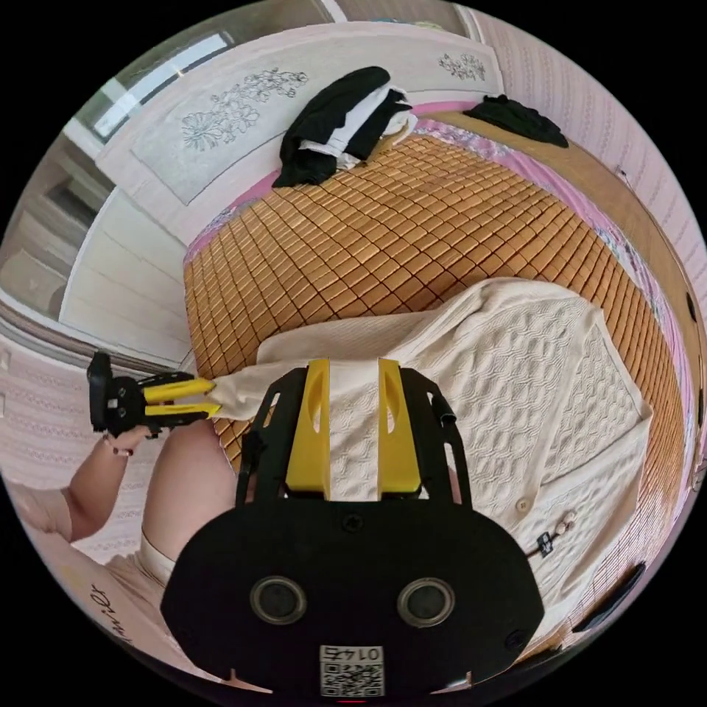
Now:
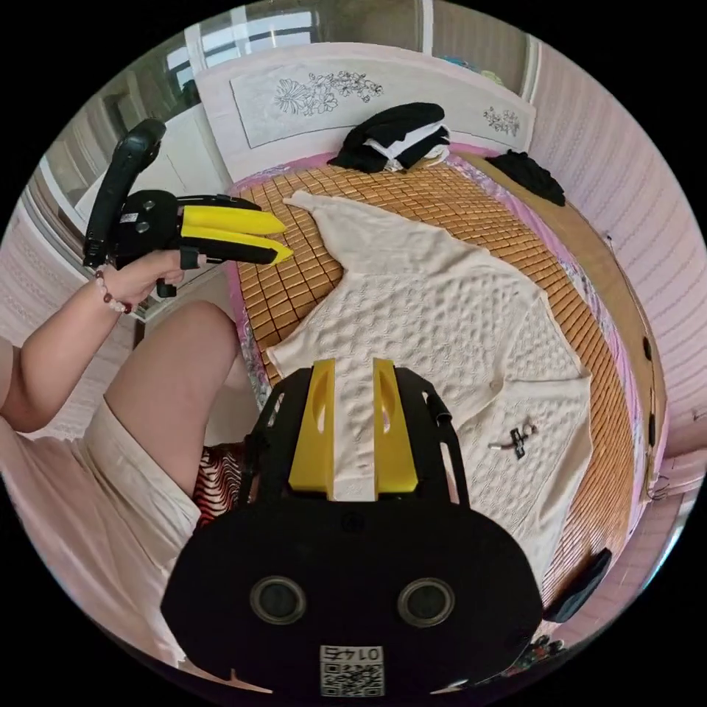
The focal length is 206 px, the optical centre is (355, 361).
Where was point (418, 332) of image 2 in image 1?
hidden
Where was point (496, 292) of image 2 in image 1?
[532, 343]
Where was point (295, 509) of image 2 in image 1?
on the gripper
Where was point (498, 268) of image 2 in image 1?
[530, 294]
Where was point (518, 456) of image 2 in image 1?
[543, 556]
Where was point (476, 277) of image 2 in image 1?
[498, 327]
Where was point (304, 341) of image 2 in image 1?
hidden
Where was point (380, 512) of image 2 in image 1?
on the gripper
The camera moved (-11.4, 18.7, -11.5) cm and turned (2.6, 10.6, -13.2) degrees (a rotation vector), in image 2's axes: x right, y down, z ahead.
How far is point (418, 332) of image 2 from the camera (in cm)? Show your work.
Same point in image 1: hidden, so can't triangulate
Estimated depth ≈ 34.2 cm
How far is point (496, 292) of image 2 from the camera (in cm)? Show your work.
Same point in image 1: (532, 343)
Lens distortion: too large to triangulate
Estimated depth ≈ 37.3 cm
